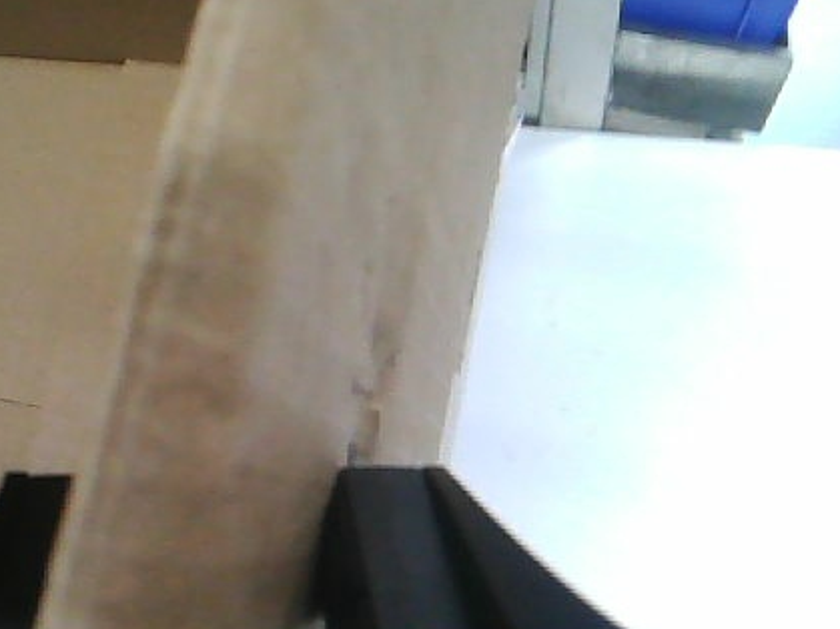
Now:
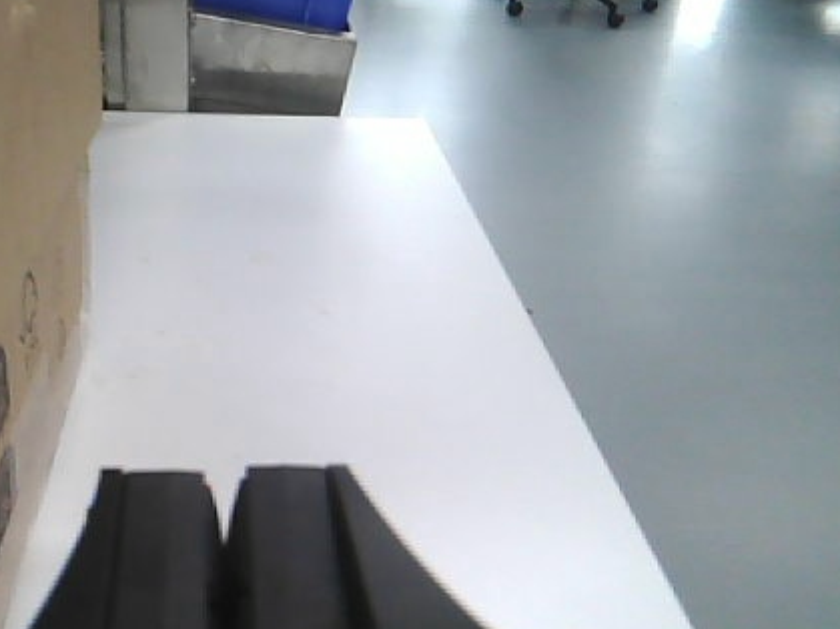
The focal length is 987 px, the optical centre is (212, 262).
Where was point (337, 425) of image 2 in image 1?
[709, 534]
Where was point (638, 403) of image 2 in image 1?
out of view
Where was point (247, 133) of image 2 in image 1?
[659, 164]
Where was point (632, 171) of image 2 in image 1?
out of view
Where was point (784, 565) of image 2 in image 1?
out of view
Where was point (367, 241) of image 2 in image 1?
[767, 324]
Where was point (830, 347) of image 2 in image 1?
out of view
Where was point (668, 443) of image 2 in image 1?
out of view
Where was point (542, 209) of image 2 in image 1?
out of view
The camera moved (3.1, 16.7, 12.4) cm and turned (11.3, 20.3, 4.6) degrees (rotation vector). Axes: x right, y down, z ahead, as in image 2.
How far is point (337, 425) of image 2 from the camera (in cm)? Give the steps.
In image 1: (709, 534)
Lens distortion: small
With the camera's turn undone = (709, 534) rotated by (-11.3, -20.3, -4.6) degrees = (368, 689)
Disparity in y = 689 - 425 = 264 px
Pixels from centre = 689 - 262 = 427 px
Depth = (focal length × move down - pixels from centre × move ahead) / disparity = (987 × 16.7 - 427 × 12.4) / 264 = (16482.9 - 5294.8) / 264 = 11188.1 / 264 = 42.4 cm
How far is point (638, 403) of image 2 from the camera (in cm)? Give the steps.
In image 1: out of view, so can't triangulate
Estimated depth ≈ 173.3 cm
